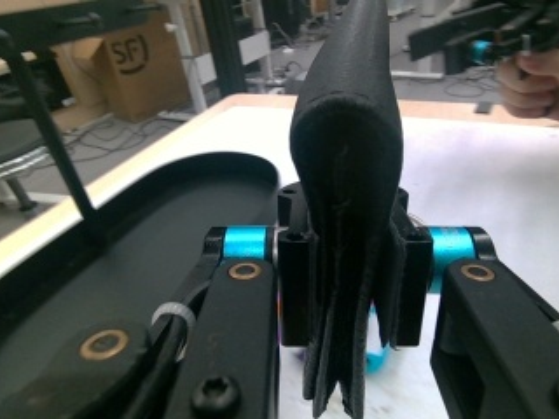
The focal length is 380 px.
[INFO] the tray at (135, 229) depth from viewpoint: 378mm
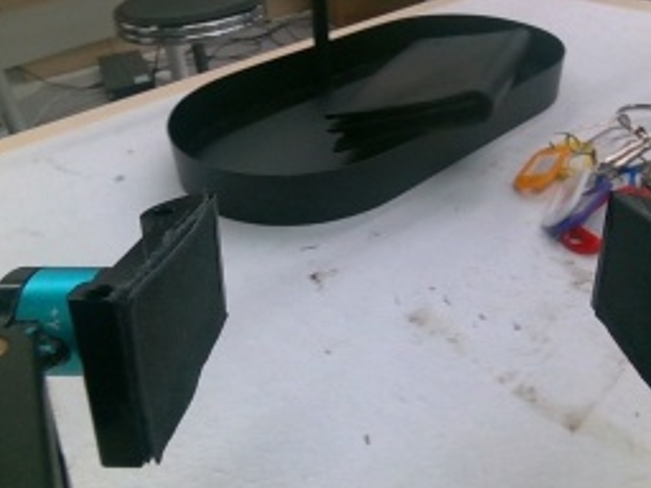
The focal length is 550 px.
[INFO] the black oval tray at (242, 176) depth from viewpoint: 268mm
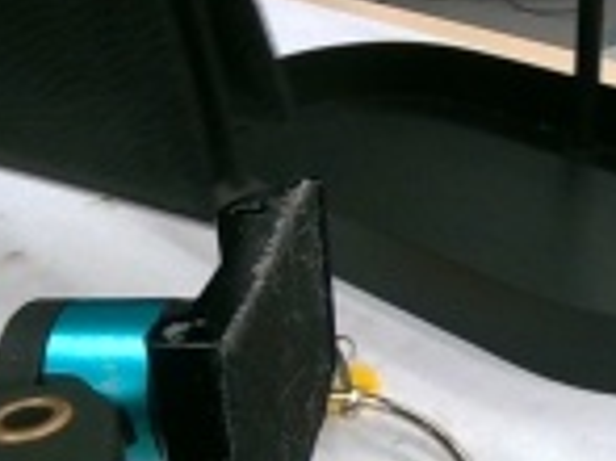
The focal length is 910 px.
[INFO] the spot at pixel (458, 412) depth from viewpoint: 268mm
